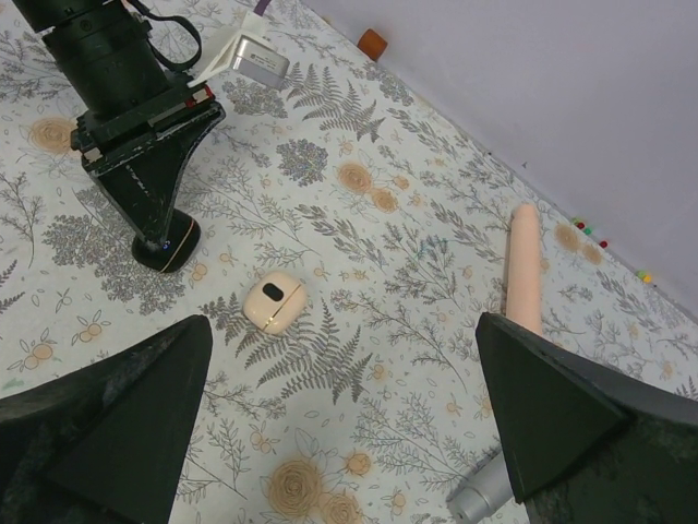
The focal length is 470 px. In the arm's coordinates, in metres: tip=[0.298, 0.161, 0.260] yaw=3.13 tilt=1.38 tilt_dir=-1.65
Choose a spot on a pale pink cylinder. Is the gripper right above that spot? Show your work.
Pale pink cylinder: at (522, 305)
Going straight down, the gripper lands at: (232, 439)
Error right in the image ≈ 0.274 m
Error up in the image ≈ 0.140 m
Image right, in the arm's axes = (cos(yaw), sin(yaw)) = (cos(3.13), sin(3.13)) = (-1.000, 0.012)
Image up, in the arm's axes = (-sin(yaw), cos(yaw)) = (-0.012, -1.000)
Move = error right × image right + error up × image up = 0.274 × (-1.000, 0.012) + 0.140 × (-0.012, -1.000) = (-0.276, -0.137) m
New position = tip + move = (0.298, 0.161) + (-0.276, -0.137) = (0.022, 0.024) m
Length of the move = √((-0.276)² + (-0.137)²) = 0.308 m
Lined up (within 0.02 m)? 0.308 ≥ 0.02, so no
